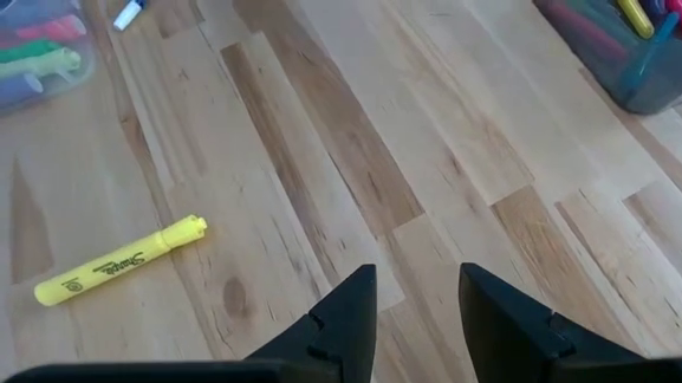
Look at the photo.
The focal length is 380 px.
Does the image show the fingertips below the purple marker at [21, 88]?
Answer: Yes
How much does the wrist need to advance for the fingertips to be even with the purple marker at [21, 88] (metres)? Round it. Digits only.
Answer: 0.26
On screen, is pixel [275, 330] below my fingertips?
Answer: Yes
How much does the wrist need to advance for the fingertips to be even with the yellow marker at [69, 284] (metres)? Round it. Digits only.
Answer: 0.14
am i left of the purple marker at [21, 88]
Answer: No
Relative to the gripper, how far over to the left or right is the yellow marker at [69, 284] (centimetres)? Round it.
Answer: left: 24
